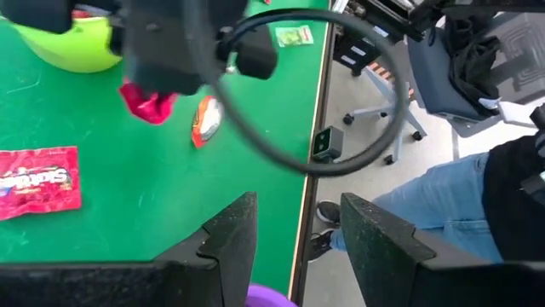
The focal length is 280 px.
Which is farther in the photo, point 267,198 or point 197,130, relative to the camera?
point 267,198

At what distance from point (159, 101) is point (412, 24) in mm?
692

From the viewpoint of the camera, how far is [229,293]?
0.07 m

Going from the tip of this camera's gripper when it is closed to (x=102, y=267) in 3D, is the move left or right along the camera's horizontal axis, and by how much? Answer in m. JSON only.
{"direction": "left", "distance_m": 0.032}

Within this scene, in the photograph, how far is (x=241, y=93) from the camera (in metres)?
0.44

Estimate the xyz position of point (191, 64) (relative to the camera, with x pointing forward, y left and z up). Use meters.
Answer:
(0.159, 0.049, 0.053)

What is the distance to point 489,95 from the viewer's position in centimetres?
128.4

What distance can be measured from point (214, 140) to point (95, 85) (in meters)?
0.16

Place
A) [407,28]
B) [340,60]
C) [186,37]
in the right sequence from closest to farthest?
[186,37]
[407,28]
[340,60]

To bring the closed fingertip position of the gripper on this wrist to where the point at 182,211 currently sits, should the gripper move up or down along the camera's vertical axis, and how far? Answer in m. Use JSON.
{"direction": "down", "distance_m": 0.051}

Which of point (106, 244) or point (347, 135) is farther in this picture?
point (347, 135)

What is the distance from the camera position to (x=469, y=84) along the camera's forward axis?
129.5 centimetres

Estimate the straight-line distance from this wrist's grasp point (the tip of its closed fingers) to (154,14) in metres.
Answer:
0.13

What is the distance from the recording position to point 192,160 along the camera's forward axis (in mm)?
376

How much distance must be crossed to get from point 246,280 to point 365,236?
0.129ft

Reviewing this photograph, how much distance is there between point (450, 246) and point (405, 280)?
0.01 m

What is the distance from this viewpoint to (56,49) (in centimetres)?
29.2

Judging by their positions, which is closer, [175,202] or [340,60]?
[175,202]

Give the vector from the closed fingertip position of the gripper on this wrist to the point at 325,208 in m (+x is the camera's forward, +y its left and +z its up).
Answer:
(1.257, -0.241, -0.240)

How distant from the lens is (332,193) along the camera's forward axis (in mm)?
1492

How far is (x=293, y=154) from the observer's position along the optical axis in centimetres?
45.1

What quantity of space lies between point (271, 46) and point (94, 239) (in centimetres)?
27.8

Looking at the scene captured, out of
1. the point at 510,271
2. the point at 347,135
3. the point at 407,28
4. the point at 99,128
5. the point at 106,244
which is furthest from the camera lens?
the point at 347,135

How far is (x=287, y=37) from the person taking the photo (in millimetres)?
518

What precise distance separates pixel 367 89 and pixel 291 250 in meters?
1.66

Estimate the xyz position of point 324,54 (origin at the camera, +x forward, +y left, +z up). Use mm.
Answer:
(554, -100, 205)

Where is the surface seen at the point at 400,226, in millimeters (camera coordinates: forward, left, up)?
(76, -35, -19)
